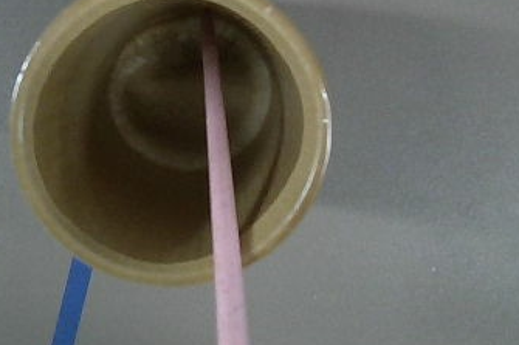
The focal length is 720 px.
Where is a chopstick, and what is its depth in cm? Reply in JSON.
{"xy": [230, 307], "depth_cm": 15.8}
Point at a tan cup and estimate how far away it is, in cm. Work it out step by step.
Pixel: (44, 200)
Opposite edges: (12, 144), (328, 112)
Apparent size = √((328 - 12)² + (144 - 112)²) = 318 px
Physical size ≈ 8.1 cm
Depth = focal length · physical size / apparent size = 720 · 8.1 / 318 = 18.3 cm
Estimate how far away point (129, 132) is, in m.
0.274
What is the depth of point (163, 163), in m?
0.273
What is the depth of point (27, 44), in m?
0.312
